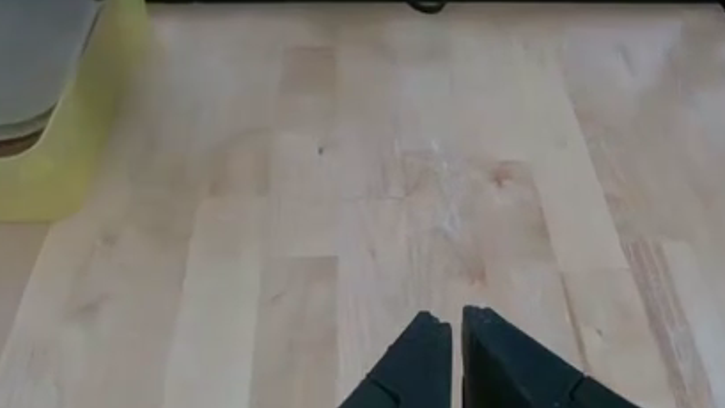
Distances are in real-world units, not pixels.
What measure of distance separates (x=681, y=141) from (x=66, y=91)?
43.3cm

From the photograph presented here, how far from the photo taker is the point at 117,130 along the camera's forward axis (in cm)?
43.9

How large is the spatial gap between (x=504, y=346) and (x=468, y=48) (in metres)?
0.451

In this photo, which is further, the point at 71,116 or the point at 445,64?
the point at 445,64

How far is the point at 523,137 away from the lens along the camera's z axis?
433 mm

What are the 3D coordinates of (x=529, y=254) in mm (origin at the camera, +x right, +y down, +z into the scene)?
(109, 33, 366)

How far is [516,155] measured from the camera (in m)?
0.421

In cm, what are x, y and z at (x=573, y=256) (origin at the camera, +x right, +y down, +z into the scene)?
(13.8, 3.4, 36.4)

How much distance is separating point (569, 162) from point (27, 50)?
0.376 metres

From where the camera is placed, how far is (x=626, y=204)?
1.280ft

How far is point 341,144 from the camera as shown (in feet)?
1.409

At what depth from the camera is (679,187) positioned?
40.0 cm

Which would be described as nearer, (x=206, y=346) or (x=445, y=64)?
(x=206, y=346)

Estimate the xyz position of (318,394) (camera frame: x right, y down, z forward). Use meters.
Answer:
(-0.024, 0.104, 0.311)

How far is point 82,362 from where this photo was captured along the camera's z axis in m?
0.325

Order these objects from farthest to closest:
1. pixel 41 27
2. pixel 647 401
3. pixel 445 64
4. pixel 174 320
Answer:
pixel 445 64
pixel 41 27
pixel 174 320
pixel 647 401

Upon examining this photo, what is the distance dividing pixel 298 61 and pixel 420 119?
0.122 m

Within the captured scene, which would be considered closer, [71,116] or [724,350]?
[724,350]

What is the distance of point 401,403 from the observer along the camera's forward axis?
0.219ft

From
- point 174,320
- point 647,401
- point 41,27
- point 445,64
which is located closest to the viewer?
point 647,401

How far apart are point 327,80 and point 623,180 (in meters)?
0.242

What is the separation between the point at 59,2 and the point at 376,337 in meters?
0.310

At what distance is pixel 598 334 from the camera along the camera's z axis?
0.329 metres
